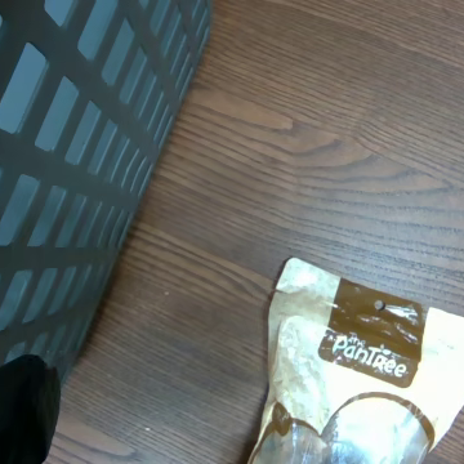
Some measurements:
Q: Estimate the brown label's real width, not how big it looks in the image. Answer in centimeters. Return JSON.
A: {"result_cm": 6.8}
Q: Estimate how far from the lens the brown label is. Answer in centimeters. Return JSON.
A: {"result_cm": 30.2}
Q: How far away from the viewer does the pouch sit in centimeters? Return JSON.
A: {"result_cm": 30.1}
